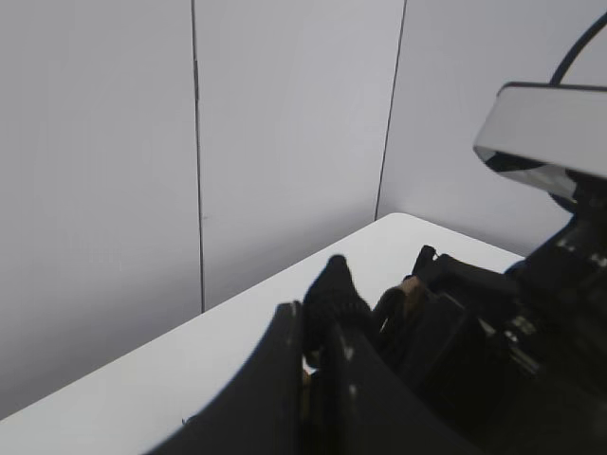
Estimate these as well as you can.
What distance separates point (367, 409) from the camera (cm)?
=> about 7 centimetres
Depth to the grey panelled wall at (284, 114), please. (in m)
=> about 0.72 metres
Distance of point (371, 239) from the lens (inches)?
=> about 32 inches
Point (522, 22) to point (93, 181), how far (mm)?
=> about 678 millimetres
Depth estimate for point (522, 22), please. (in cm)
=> about 75 centimetres
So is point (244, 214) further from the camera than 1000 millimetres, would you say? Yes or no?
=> no
